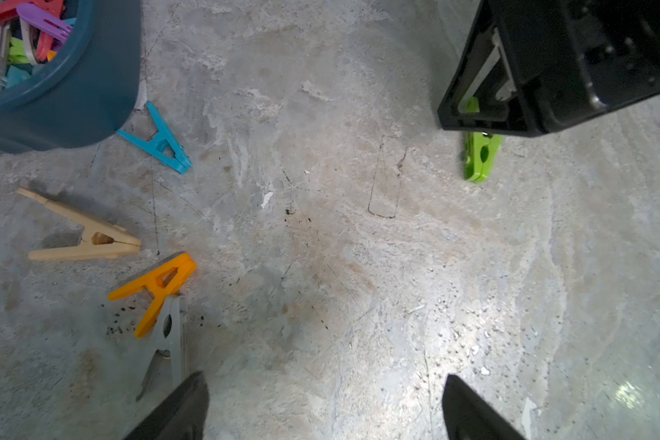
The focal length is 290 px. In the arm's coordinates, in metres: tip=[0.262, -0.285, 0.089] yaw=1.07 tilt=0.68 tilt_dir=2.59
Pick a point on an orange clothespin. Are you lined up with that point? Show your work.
Orange clothespin: at (164, 281)
Where the gripper would land if lowered straight down: (320, 337)
Offset right in the image ≈ -0.095 m
Offset up in the image ≈ 0.032 m
Image right, in the arm's axes = (cos(yaw), sin(yaw)) = (cos(1.07), sin(1.07)) = (0.480, 0.877)
Image up, in the arm's axes = (-sin(yaw), cos(yaw)) = (-0.877, 0.480)
Move = offset right × image right + offset up × image up = -0.095 × (0.480, 0.877) + 0.032 × (-0.877, 0.480) = (-0.074, -0.068) m
New position = tip + move = (0.262, -0.285) + (-0.074, -0.068) = (0.188, -0.353) m
Distance to move = √((-0.074)² + (-0.068)²) = 0.100 m
Lined up (within 0.02 m)? 0.100 ≥ 0.02, so no
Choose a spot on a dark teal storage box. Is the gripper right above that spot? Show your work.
Dark teal storage box: at (73, 103)
Where the gripper would land if lowered straight down: (320, 337)
Offset right in the image ≈ -0.126 m
Offset up in the image ≈ 0.114 m
Image right, in the arm's axes = (cos(yaw), sin(yaw)) = (cos(1.07), sin(1.07)) = (0.480, 0.877)
Image up, in the arm's axes = (-sin(yaw), cos(yaw)) = (-0.877, 0.480)
Move = offset right × image right + offset up × image up = -0.126 × (0.480, 0.877) + 0.114 × (-0.877, 0.480) = (-0.160, -0.056) m
New position = tip + move = (0.262, -0.285) + (-0.160, -0.056) = (0.102, -0.341) m
Distance to move = √((-0.160)² + (-0.056)²) = 0.170 m
Lined up (within 0.02 m)? 0.170 ≥ 0.02, so no
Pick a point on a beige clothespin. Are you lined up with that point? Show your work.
Beige clothespin: at (107, 242)
Where the gripper would land if lowered straight down: (320, 337)
Offset right in the image ≈ -0.129 m
Offset up in the image ≈ 0.054 m
Image right, in the arm's axes = (cos(yaw), sin(yaw)) = (cos(1.07), sin(1.07)) = (0.480, 0.877)
Image up, in the arm's axes = (-sin(yaw), cos(yaw)) = (-0.877, 0.480)
Move = offset right × image right + offset up × image up = -0.129 × (0.480, 0.877) + 0.054 × (-0.877, 0.480) = (-0.109, -0.087) m
New position = tip + move = (0.262, -0.285) + (-0.109, -0.087) = (0.153, -0.372) m
Distance to move = √((-0.109)² + (-0.087)²) = 0.139 m
Lined up (within 0.02 m)? 0.139 ≥ 0.02, so no
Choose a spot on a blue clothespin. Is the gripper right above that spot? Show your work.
Blue clothespin: at (164, 141)
Where the gripper would land if lowered straight down: (320, 337)
Offset right in the image ≈ -0.100 m
Offset up in the image ≈ 0.114 m
Image right, in the arm's axes = (cos(yaw), sin(yaw)) = (cos(1.07), sin(1.07)) = (0.480, 0.877)
Image up, in the arm's axes = (-sin(yaw), cos(yaw)) = (-0.877, 0.480)
Move = offset right × image right + offset up × image up = -0.100 × (0.480, 0.877) + 0.114 × (-0.877, 0.480) = (-0.148, -0.033) m
New position = tip + move = (0.262, -0.285) + (-0.148, -0.033) = (0.114, -0.318) m
Distance to move = √((-0.148)² + (-0.033)²) = 0.152 m
Lined up (within 0.02 m)? 0.152 ≥ 0.02, so no
